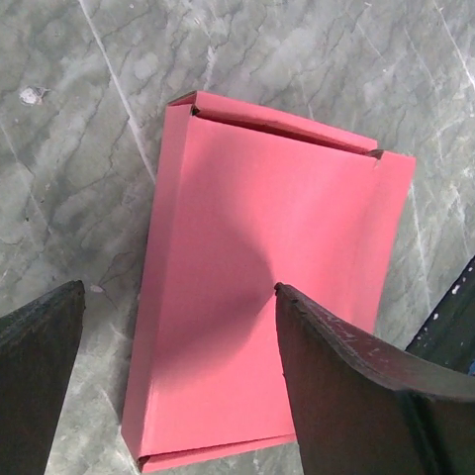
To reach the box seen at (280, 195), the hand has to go right.
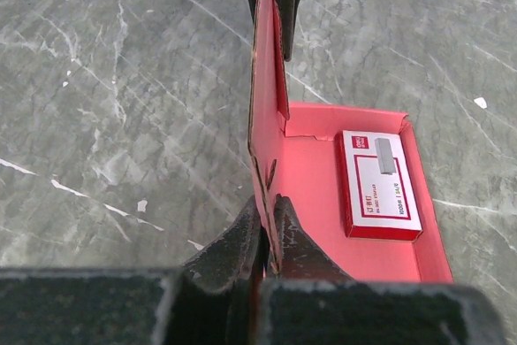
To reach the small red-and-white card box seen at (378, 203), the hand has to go right.
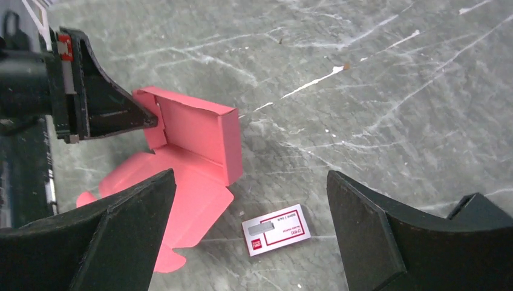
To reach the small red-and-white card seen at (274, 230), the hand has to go right.
